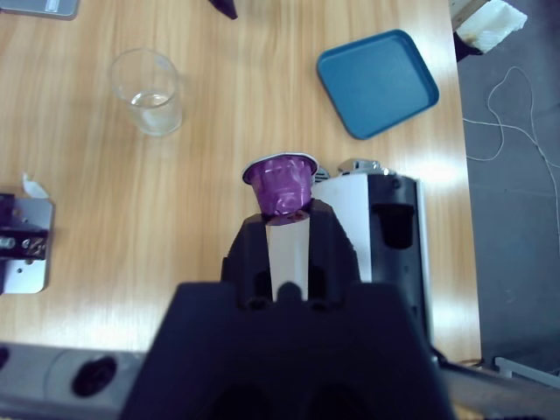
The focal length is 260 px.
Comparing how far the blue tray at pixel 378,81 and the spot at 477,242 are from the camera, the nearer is the blue tray at pixel 378,81.
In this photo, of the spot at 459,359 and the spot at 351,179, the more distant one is the spot at 459,359.
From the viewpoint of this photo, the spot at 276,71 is 42 cm away.
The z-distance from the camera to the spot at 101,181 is 34 cm.
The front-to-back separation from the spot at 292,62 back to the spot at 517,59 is 142 cm.
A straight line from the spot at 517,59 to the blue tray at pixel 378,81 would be 227 cm long.
